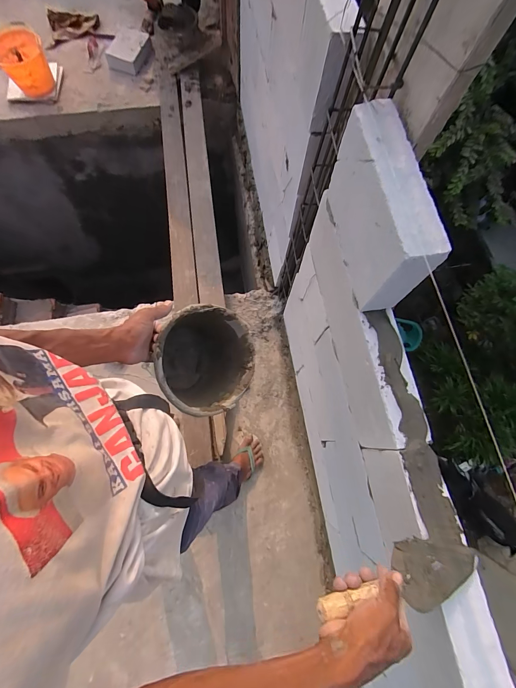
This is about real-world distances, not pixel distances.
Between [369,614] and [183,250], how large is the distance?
60.06 inches

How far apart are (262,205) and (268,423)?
3.769 ft

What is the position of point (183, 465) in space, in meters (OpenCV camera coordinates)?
(-0.119, 0.192, 0.479)

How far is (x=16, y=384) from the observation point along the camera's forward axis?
290mm

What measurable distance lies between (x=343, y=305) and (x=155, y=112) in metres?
2.185

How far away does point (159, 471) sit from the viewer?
405mm

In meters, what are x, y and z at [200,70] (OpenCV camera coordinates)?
(-0.384, -1.839, 2.029)

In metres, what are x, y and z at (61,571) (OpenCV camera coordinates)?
(-0.136, 0.157, 0.209)

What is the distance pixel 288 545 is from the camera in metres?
1.215

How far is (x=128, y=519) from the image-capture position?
32.4cm

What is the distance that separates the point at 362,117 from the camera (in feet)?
1.710

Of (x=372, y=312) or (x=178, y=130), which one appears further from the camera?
(x=178, y=130)

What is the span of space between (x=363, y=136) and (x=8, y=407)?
24.20 inches

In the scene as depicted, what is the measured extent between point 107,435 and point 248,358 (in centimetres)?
44.0

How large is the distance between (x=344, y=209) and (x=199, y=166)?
4.512 ft

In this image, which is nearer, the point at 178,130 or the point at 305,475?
the point at 305,475

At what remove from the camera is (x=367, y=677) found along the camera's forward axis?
0.322 m

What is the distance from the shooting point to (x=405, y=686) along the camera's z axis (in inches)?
34.11

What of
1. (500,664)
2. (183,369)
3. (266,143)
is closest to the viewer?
(500,664)

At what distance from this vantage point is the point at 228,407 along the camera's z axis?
702 mm

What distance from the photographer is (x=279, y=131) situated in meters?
1.244

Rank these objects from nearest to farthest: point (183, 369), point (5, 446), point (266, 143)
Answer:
point (5, 446), point (183, 369), point (266, 143)
